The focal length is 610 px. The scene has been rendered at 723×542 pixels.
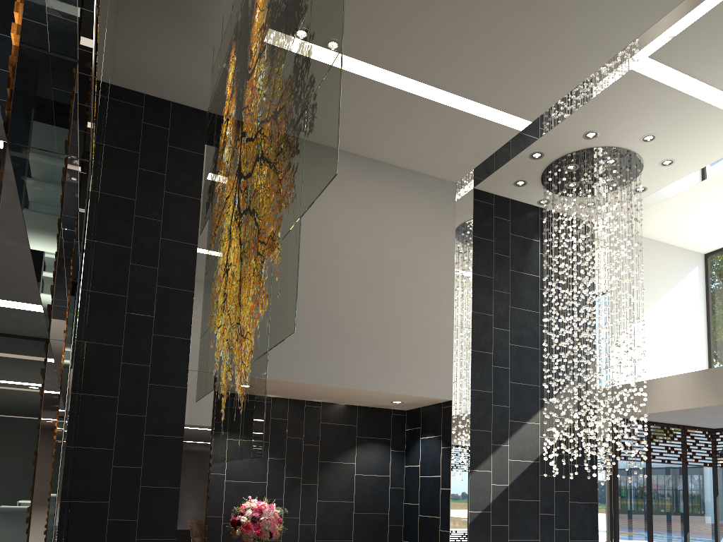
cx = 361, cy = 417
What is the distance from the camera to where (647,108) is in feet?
22.6

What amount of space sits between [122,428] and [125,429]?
29 millimetres

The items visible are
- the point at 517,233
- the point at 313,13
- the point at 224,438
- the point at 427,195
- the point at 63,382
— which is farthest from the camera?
the point at 517,233

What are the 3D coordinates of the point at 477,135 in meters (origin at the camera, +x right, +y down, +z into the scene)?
(1.44, -3.49, 7.52)

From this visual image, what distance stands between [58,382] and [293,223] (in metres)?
1.35

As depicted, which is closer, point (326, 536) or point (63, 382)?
point (63, 382)

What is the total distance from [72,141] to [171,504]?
4.83 meters

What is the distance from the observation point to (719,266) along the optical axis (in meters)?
10.6

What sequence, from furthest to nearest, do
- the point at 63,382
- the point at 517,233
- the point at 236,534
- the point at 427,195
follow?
1. the point at 517,233
2. the point at 427,195
3. the point at 236,534
4. the point at 63,382

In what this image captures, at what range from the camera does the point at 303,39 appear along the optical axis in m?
3.14

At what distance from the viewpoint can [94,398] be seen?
6.42m

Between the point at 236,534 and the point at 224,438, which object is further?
the point at 236,534

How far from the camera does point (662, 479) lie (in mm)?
9826

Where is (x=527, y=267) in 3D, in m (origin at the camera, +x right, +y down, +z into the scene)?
(2.47, -2.23, 9.08)

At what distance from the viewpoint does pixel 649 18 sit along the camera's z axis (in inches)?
221

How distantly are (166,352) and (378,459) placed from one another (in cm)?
368

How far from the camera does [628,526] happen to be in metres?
9.42

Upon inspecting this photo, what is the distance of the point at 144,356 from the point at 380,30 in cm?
408

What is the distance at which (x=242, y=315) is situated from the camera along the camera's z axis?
3890mm

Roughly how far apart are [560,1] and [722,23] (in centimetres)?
157

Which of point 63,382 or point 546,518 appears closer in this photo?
point 63,382

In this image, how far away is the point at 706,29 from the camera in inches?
225

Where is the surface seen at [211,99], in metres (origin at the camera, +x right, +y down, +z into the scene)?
(-1.48, -3.13, 5.99)
